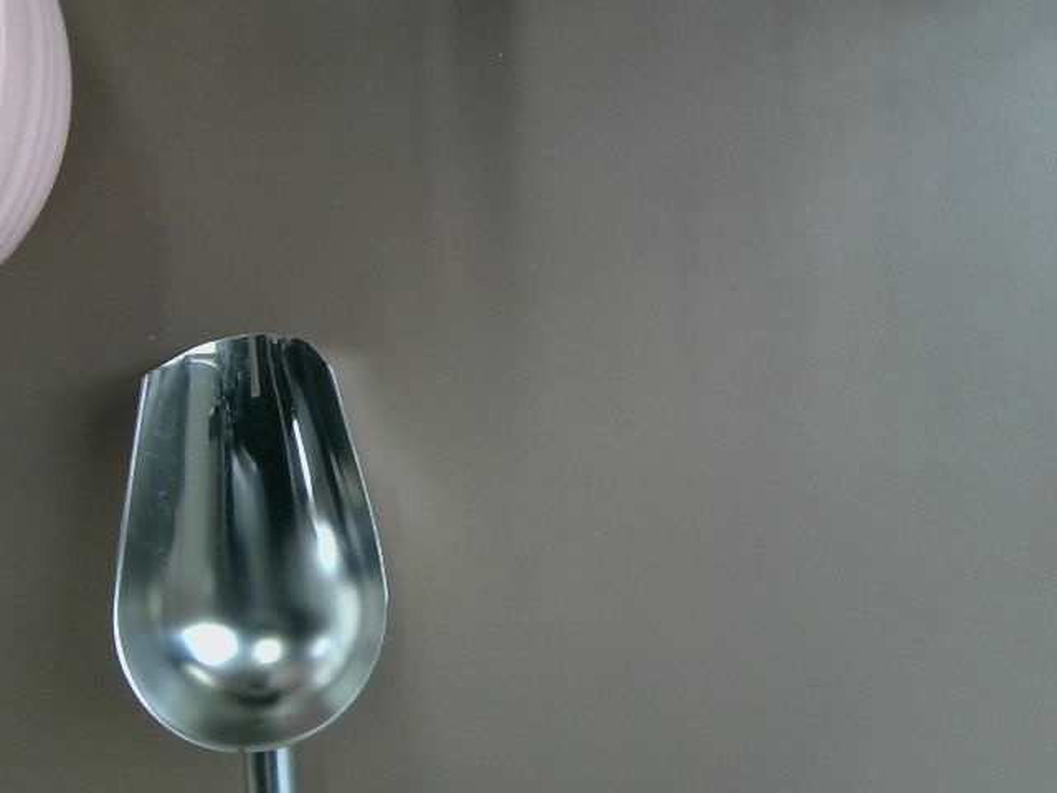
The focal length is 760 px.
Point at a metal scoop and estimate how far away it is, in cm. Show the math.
Location: (251, 595)
Edge pixels: (236, 748), (275, 337)
Size in pixels = √((275 - 236)² + (748 - 337)²) = 413 px
Physical size ≈ 14.8 cm
Depth = focal length × physical size / size in pixels = 760 × 14.8 / 413 = 27.2 cm
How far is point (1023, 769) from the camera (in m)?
0.328
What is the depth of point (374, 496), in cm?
30.7
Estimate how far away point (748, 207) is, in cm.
29.5
